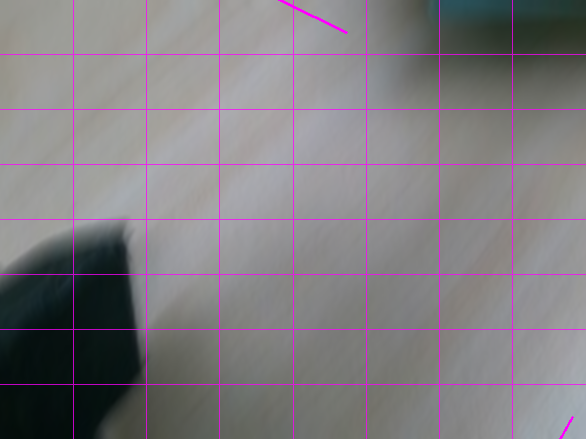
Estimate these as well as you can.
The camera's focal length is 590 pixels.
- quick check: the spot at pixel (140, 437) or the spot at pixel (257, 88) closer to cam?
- the spot at pixel (140, 437)
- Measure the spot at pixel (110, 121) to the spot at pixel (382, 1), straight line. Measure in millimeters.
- 63 millimetres
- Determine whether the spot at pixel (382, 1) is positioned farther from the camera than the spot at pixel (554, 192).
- yes
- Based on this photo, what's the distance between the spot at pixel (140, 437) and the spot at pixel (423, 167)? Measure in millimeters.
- 66 millimetres
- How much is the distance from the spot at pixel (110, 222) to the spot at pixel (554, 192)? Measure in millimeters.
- 82 millimetres
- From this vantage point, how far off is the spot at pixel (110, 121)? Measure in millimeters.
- 122 millimetres
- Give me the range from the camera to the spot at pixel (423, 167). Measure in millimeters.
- 110 millimetres
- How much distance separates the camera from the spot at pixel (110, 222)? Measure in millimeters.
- 112 millimetres
